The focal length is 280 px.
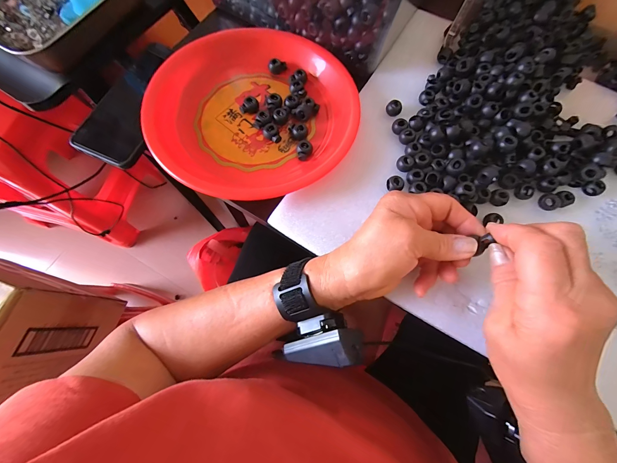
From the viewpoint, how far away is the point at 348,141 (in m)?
0.296

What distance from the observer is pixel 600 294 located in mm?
163

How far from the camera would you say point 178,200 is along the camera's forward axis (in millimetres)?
1045

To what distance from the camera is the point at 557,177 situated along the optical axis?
0.968 feet

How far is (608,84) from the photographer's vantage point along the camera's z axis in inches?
13.99

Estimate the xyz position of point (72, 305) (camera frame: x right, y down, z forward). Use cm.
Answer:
(-36.0, 11.3, 42.1)

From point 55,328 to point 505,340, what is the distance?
1.803 feet

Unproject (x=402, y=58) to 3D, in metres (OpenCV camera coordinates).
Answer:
(0.123, -0.227, 0.364)

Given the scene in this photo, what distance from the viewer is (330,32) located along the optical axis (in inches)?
12.79

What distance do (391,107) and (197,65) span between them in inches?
9.26

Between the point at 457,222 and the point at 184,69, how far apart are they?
1.112ft

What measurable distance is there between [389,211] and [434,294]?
0.109 metres

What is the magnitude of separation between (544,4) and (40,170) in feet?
3.451

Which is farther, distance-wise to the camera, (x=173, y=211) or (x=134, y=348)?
(x=173, y=211)

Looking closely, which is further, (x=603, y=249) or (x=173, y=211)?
(x=173, y=211)

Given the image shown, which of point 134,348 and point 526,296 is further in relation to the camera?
point 134,348

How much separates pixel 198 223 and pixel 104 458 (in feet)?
3.314

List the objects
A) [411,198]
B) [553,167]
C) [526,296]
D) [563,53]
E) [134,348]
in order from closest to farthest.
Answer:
[526,296] → [411,198] → [134,348] → [553,167] → [563,53]

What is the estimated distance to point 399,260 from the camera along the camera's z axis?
0.687 ft

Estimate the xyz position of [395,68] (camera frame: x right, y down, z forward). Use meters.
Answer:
(0.112, -0.211, 0.358)

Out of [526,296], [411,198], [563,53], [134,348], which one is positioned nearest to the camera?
[526,296]

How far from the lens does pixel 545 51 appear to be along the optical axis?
0.323m

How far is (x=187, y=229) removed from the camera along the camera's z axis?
109.7 centimetres
